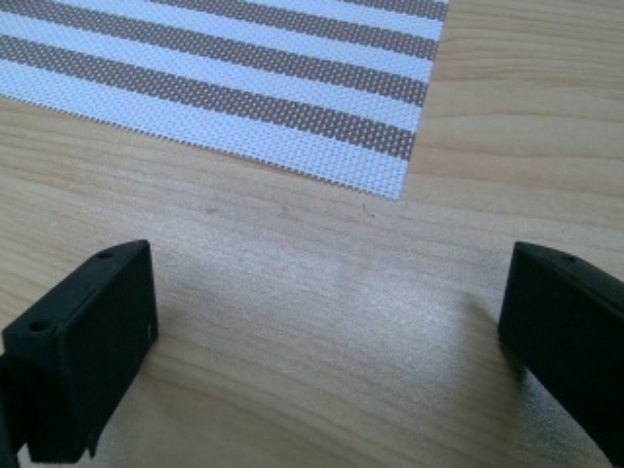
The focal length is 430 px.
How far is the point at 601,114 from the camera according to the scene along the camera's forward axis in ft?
0.46

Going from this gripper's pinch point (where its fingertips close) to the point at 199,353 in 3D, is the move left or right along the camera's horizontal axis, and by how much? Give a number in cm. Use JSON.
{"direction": "left", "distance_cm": 2.9}

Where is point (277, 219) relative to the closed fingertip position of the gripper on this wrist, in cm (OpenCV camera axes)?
(-1.2, -1.1, 0.4)

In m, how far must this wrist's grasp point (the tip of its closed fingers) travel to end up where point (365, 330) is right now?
0.02

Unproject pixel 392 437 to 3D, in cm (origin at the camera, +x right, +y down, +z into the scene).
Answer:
(1.7, 4.4, 9.2)

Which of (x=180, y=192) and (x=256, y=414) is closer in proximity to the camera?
(x=256, y=414)

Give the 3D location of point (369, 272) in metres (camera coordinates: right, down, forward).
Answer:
(0.015, 0.010, 0.110)

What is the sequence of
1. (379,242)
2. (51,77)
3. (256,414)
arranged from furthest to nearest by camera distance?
(51,77), (379,242), (256,414)

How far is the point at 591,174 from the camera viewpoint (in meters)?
0.13

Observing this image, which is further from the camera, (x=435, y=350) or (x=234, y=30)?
(x=234, y=30)

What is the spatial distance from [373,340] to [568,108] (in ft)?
0.34

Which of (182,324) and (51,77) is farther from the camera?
(51,77)

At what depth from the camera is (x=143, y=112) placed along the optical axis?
5.24 inches

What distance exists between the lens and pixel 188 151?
4.98 inches

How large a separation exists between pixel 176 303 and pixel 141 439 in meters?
0.03

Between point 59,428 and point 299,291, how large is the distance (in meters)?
0.06

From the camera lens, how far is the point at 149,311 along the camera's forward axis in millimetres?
85

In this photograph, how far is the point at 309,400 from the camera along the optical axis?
0.312 ft

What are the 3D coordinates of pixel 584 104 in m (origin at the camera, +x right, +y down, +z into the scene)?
(0.088, -0.042, 0.142)

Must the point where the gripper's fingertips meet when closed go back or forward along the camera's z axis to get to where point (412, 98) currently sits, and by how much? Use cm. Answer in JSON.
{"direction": "forward", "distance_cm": 2.7}

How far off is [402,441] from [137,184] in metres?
0.10

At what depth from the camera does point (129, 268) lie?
0.07 m

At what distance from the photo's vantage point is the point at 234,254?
11.1 centimetres

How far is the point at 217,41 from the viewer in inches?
5.89

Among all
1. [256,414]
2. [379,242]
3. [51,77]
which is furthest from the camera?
[51,77]

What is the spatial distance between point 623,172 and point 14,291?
17.3 cm

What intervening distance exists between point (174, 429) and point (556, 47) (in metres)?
0.17
